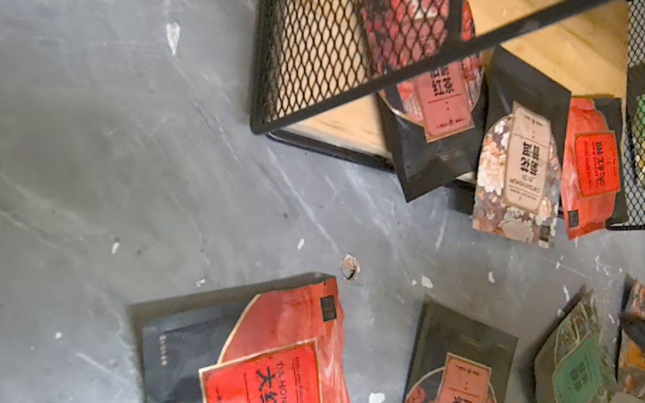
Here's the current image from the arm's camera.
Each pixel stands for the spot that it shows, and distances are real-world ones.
the spot at pixel column 407, row 322–the spot at pixel column 64, row 162 distance:
6.5 inches
real distance the spot at pixel column 560, row 226 to the spot at pixel column 3, row 169:
12.6 inches
the spot at pixel column 634, row 190 distance to camera:
15.9 inches
distance from camera to the spot at pixel column 64, row 162:
6.3 inches
